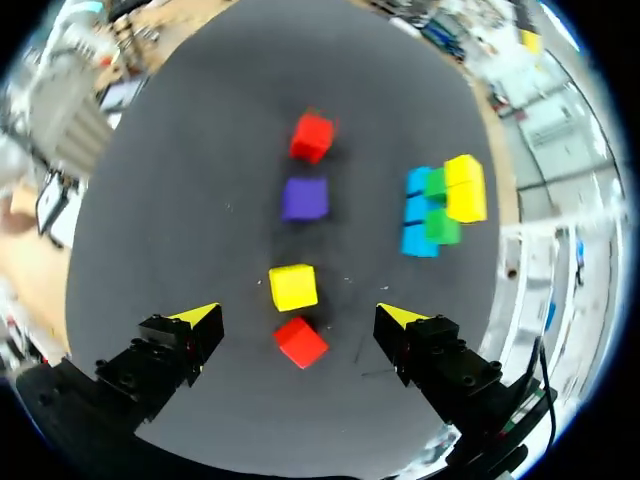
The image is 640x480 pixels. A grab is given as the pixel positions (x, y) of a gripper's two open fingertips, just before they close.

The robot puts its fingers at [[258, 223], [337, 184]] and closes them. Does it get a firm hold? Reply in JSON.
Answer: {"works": true}

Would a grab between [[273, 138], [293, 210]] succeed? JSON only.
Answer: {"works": false, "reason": "finger_hits_object"}

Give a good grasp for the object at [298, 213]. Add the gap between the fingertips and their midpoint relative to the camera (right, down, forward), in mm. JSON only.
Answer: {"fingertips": [[269, 204], [329, 205]], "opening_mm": 53, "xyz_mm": [-5, -24, 180]}

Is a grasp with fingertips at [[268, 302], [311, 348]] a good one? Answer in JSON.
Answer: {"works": false, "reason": "blocked"}

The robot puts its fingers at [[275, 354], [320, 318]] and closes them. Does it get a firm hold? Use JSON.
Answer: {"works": true}

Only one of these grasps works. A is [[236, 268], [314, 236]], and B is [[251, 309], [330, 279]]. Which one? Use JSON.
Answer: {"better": "B", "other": "slips"}

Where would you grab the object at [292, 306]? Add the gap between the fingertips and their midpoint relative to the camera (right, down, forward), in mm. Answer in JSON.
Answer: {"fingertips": [[258, 289], [319, 278]], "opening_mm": 52, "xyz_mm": [-14, 42, 171]}

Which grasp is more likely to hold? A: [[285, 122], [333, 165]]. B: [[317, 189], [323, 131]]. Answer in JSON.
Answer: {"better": "A", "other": "blocked"}

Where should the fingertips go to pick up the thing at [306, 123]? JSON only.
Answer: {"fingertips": [[281, 134], [334, 151]]}

